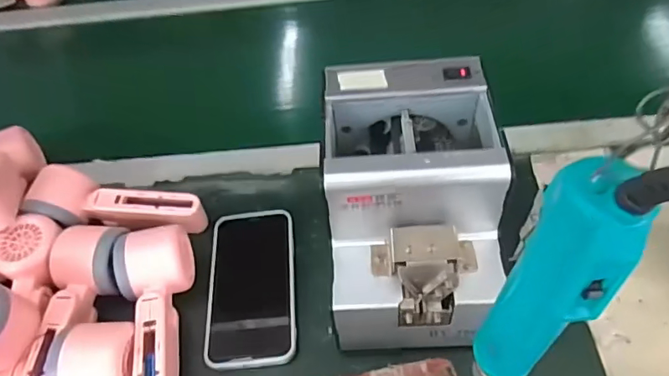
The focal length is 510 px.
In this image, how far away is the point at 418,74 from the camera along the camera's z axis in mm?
386

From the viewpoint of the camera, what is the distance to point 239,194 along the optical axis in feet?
1.691

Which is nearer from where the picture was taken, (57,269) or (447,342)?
(447,342)

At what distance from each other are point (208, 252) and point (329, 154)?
18.4 cm

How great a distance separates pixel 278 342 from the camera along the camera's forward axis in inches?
16.31

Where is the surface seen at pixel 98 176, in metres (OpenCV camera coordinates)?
(-0.252, -0.012, 0.545)

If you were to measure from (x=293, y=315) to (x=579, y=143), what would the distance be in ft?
1.083

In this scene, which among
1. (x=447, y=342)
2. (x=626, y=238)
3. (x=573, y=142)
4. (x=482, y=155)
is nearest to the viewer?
(x=626, y=238)

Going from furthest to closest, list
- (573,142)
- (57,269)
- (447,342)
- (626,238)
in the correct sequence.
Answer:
1. (573,142)
2. (57,269)
3. (447,342)
4. (626,238)

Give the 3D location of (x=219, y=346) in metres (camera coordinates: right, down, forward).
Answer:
(-0.094, 0.129, 0.415)

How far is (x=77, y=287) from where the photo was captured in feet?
1.406

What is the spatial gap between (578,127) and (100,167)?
0.516m

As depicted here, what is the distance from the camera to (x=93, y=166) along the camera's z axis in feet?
1.856

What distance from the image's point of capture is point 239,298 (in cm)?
43.8

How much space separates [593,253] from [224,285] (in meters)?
0.330

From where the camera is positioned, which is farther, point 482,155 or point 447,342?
point 447,342

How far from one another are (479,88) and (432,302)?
16.0 centimetres

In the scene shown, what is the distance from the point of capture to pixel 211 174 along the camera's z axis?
1.758 feet

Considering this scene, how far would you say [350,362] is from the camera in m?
0.410

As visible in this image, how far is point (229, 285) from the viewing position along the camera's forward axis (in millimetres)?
446

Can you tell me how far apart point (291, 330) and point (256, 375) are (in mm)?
44

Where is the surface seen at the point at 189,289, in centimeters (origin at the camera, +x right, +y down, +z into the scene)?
(-12.6, 8.9, 44.3)

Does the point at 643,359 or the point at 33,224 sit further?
the point at 33,224
